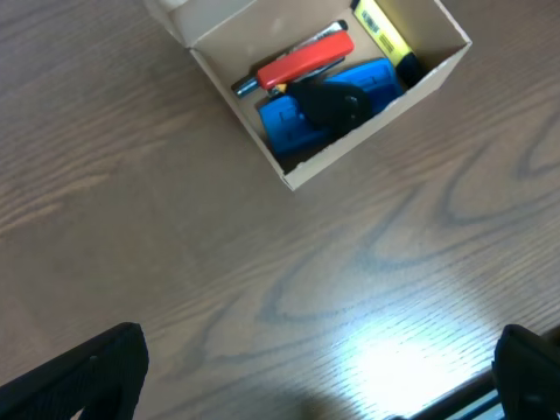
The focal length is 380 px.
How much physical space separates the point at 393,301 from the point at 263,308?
0.445ft

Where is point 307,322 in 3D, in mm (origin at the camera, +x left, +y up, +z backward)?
(-29, -117, -391)

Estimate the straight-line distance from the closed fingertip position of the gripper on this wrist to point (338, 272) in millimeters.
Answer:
302

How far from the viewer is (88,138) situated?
43.6 cm

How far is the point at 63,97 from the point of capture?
444mm

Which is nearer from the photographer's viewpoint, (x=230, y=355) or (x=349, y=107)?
(x=349, y=107)

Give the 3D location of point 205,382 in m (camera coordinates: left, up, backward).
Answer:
(0.076, -0.179, -0.401)

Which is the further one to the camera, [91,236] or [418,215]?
[91,236]

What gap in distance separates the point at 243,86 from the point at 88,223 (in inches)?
8.79

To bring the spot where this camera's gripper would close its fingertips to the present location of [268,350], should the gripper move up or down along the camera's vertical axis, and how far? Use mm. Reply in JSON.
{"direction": "down", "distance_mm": 112}

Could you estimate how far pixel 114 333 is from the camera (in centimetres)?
8.8

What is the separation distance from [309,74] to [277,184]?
0.119 metres

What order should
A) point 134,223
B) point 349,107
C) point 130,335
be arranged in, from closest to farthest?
point 130,335, point 349,107, point 134,223

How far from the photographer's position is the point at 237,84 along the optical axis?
1.370 feet

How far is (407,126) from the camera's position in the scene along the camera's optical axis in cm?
39.1

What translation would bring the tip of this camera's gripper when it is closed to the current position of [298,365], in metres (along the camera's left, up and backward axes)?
(-0.011, -0.127, -0.294)

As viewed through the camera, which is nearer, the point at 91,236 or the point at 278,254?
the point at 278,254

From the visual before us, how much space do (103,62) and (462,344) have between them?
492 mm

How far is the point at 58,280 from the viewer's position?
429mm

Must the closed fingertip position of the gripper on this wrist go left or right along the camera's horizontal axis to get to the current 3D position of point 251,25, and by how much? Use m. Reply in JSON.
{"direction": "left", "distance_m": 0.033}

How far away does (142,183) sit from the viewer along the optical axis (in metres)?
0.425

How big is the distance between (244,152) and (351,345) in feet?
0.761

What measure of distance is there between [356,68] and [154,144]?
0.230 m

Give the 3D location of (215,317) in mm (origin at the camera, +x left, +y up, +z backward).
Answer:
(67, -113, -404)

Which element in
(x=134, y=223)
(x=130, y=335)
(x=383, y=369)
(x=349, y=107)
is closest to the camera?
(x=130, y=335)

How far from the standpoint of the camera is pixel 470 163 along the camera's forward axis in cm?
38.0

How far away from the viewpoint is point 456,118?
1.262 feet
